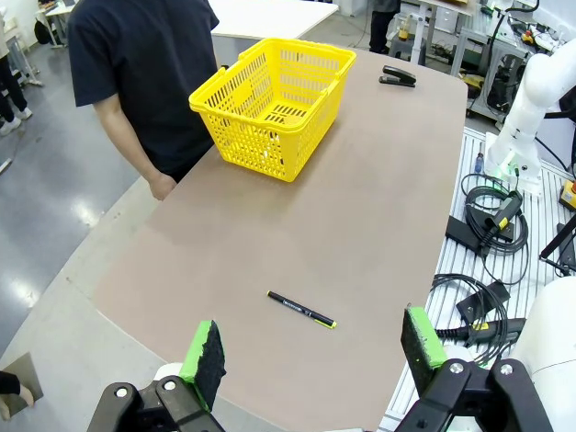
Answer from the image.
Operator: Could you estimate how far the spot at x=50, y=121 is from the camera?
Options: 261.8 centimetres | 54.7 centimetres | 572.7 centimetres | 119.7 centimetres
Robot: 261.8 centimetres
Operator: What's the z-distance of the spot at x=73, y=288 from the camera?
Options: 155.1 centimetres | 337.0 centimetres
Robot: 155.1 centimetres
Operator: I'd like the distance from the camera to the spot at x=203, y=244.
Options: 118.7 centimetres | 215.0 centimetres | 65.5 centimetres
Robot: 65.5 centimetres
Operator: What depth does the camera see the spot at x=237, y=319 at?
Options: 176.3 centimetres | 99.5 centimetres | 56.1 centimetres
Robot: 56.1 centimetres
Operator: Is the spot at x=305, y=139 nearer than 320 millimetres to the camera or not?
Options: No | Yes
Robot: No
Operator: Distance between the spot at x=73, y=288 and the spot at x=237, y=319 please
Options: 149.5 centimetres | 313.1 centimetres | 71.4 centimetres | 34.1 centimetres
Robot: 149.5 centimetres
